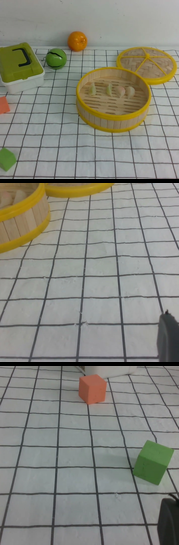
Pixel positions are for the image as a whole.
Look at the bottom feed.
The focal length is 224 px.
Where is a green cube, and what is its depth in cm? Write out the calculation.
Position in the image: (153, 462)
Edges: (144, 480), (159, 444)
Span in the image = √((159 − 144)² + (480 − 444)²) = 39 px
Real span ≈ 5.1 cm
Distance = focal length × real span / span in the image = 224 × 5.1 / 39 = 29.3 cm
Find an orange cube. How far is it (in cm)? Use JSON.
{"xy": [92, 388], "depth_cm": 41.0}
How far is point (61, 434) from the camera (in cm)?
35.9
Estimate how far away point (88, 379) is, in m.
0.412
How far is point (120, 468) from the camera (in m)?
0.316
